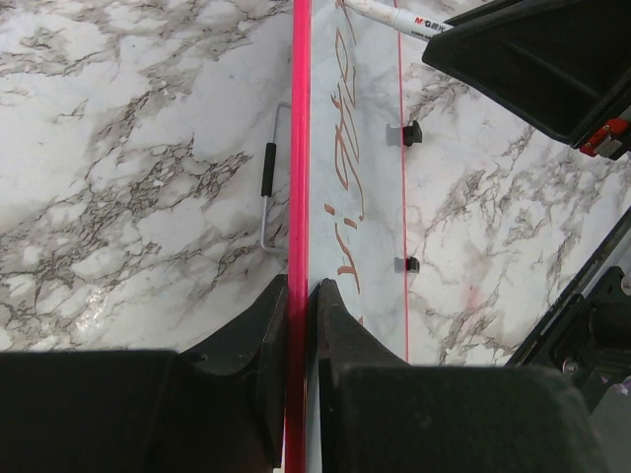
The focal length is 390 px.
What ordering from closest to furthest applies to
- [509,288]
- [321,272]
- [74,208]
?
[321,272], [74,208], [509,288]

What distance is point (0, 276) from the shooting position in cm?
29.1

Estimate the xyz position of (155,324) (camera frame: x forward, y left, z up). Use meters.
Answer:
(0.329, 0.140, -0.072)

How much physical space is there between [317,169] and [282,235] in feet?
0.80

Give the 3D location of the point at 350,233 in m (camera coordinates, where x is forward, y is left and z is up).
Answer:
(0.196, -0.016, 0.004)

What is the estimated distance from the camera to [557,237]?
543 mm

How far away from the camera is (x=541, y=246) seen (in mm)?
528

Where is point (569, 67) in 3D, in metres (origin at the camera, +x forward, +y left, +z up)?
(0.167, -0.110, 0.076)

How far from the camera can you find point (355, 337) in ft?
0.30

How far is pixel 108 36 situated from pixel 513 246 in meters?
0.51

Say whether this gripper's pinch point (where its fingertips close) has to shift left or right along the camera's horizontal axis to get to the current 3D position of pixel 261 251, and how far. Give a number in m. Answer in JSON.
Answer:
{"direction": "left", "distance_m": 0.048}

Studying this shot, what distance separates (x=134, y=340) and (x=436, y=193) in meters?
0.36

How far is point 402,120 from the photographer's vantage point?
453mm

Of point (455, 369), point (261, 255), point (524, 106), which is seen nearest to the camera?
point (455, 369)

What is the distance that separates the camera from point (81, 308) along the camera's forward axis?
1.014 feet

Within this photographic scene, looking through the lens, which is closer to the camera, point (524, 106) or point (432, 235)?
point (524, 106)

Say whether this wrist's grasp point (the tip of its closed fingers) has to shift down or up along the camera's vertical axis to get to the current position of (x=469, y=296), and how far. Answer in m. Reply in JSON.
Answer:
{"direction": "down", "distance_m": 0.048}

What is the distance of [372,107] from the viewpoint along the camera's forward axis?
420mm

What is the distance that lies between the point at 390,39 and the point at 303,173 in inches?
15.75

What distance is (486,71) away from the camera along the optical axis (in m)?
0.18

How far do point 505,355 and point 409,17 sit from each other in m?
0.43

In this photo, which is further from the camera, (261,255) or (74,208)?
(261,255)

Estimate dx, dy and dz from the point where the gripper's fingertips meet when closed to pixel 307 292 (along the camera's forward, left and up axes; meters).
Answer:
(-0.022, -0.003, 0.002)

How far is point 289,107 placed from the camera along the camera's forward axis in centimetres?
40.1

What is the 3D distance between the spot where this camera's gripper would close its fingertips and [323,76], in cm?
8.9

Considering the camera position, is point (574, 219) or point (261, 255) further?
point (574, 219)

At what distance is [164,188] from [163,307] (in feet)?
0.35
